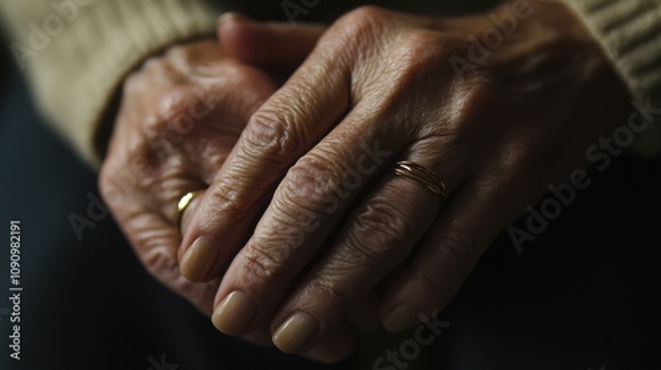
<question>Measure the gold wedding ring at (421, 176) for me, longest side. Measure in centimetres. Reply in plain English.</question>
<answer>close to 1.9 cm</answer>
